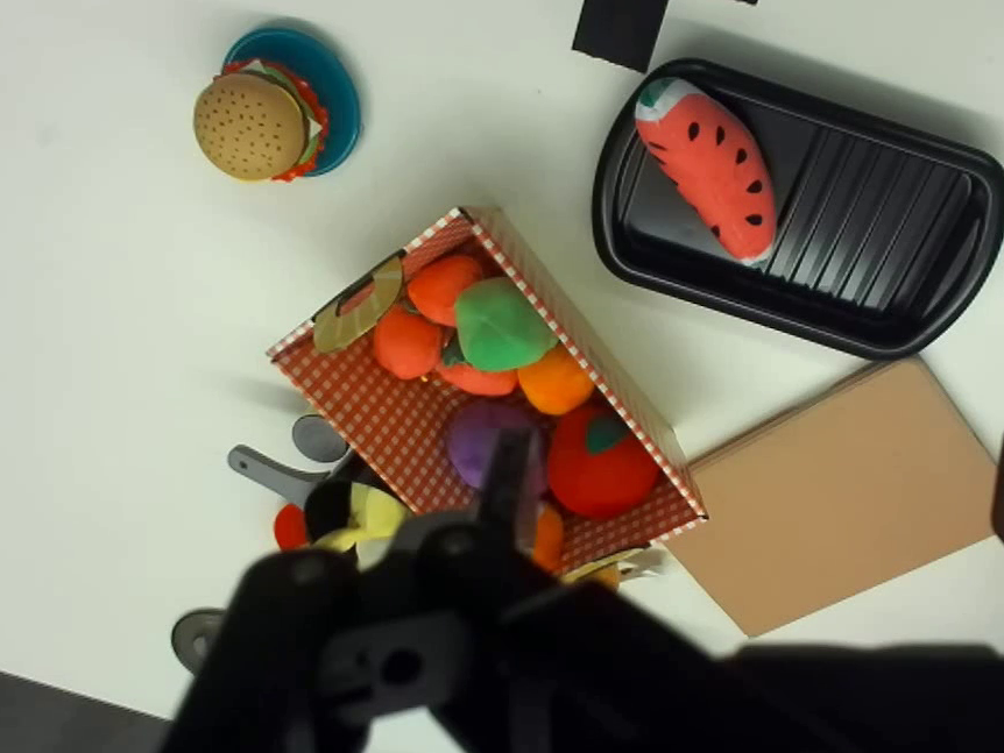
Input: In a left-to-right mirrored copy of this picture, which half holds the toy burger: left or right?
Output: Right.
Input: Hooking the toy burger and towing it rightward across the picture would take it which way, away from the centre or toward the centre?
Output: Toward the centre.
